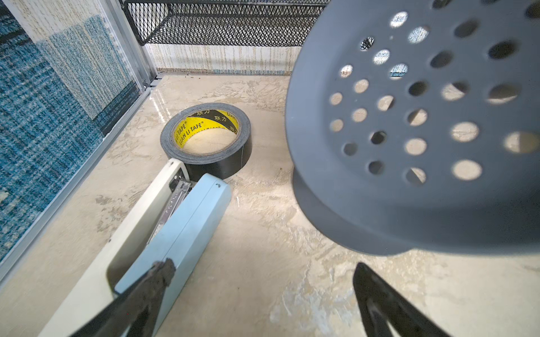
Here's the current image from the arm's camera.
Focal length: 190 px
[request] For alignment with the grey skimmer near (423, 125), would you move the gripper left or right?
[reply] Right, I think.
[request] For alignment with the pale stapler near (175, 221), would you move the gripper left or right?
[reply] Left, I think.
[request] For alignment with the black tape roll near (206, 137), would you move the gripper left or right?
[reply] Left, I think.
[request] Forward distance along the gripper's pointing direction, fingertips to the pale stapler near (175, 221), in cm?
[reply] 5.3 cm more.
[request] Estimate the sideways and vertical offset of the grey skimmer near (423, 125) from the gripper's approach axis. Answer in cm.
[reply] Move the gripper 6.1 cm right and 6.8 cm up.
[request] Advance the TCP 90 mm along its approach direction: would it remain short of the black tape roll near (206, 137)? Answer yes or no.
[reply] Yes.
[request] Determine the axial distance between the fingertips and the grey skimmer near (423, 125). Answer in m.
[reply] Around 0.006 m forward.
